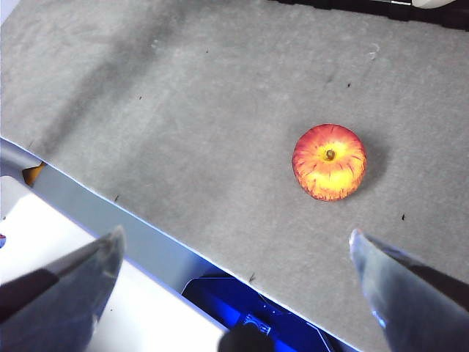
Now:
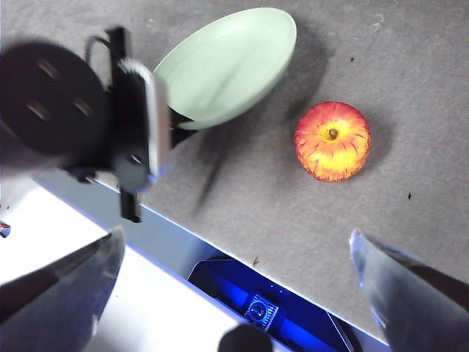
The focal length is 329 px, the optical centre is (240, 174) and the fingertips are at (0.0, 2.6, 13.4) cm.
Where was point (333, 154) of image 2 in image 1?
[330, 174]
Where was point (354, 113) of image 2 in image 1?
[350, 135]
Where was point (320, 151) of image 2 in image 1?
[318, 171]
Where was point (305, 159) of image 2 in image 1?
[303, 178]
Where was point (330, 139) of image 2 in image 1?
[327, 160]
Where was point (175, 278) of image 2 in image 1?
[171, 292]
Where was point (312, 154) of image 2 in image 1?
[310, 173]
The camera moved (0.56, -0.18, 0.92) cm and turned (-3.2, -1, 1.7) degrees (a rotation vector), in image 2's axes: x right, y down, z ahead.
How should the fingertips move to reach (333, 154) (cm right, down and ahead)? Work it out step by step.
In image 1: (330, 174)
Lens distortion: small
Without the rotation = (330, 174) rotated by (3.2, 1, -1.7) degrees = (336, 153)
Disparity in x = 336 − 333 = 3 px, too small to triangulate
Estimated depth ≈ 28.4 cm
Right of the camera = (x − centre x) × depth / focal length = (333 − 240) × 28.4 / 329 = 8.0 cm
Down from the camera = (y − centre y) × depth / focal length = (154 − 174) × 28.4 / 329 = -1.7 cm
From the fingertips = (right, down, depth) − fingertips = (8.0, -1.7, 28.4) − (0.0, 2.6, 13.4) = (8.0, -4.3, 15.0) cm
Would the fingertips close on that exact spot? no
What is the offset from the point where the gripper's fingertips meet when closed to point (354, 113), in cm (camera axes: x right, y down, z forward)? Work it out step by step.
In image 1: (350, 135)
Lens distortion: small
Without the rotation = (350, 135) rotated by (3.2, 1, -1.7) degrees = (356, 113)
Disparity in x = 356 − 354 = 2 px, too small to triangulate
Estimated depth ≈ 29.0 cm
Right of the camera = (x − centre x) × depth / focal length = (354 − 240) × 29.0 / 329 = 10.0 cm
Down from the camera = (y − centre y) × depth / focal length = (113 − 174) × 29.0 / 329 = -5.4 cm
From the fingertips = (right, down, depth) − fingertips = (10.0, -5.4, 29.0) − (0.0, 2.6, 13.4) = (10.0, -8.0, 15.6) cm
Would the fingertips close on that exact spot? no
